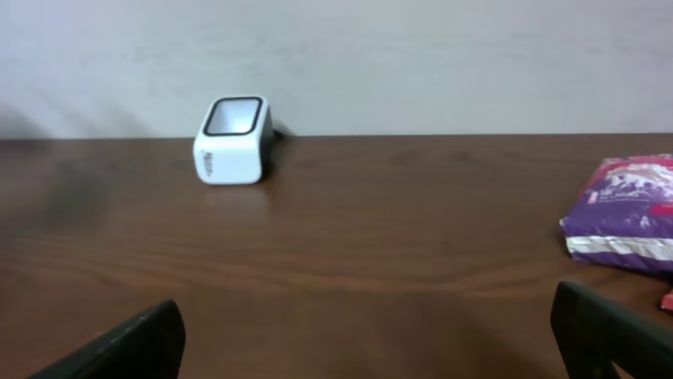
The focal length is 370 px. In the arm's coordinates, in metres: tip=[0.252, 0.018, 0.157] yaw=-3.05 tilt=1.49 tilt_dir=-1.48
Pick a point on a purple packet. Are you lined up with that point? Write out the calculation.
Purple packet: at (653, 212)
Where the gripper would land if it went straight down: below the image
Error right in the image ≈ 0.226 m
Error up in the image ≈ 0.172 m
Image right, in the arm's axes = (cos(yaw), sin(yaw)) = (cos(-3.05), sin(-3.05)) = (-0.996, -0.091)
Image up, in the arm's axes = (-sin(yaw), cos(yaw)) = (0.091, -0.996)
Move = error right × image right + error up × image up = 0.226 × (-0.996, -0.091) + 0.172 × (0.091, -0.996) = (-0.209, -0.192) m
Goal = tip + move = (0.252, 0.018) + (-0.209, -0.192) = (0.043, -0.174) m
Length of the move = √((-0.209)² + (-0.192)²) = 0.284 m
Lined up (within 0.02 m)? 0.284 ≥ 0.02, so no
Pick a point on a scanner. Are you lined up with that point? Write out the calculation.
Scanner: at (235, 140)
Where the gripper would land if it went straight down: below the image
Error right in the image ≈ -0.162 m
Error up in the image ≈ 0.370 m
Image right, in the arm's axes = (cos(yaw), sin(yaw)) = (cos(-3.05), sin(-3.05)) = (-0.996, -0.091)
Image up, in the arm's axes = (-sin(yaw), cos(yaw)) = (0.091, -0.996)
Move = error right × image right + error up × image up = -0.162 × (-0.996, -0.091) + 0.370 × (0.091, -0.996) = (0.195, -0.354) m
Goal = tip + move = (0.252, 0.018) + (0.195, -0.354) = (0.447, -0.336) m
Length of the move = √(0.195² + (-0.354)²) = 0.404 m
Lined up (within 0.02 m)? 0.404 ≥ 0.02, so no
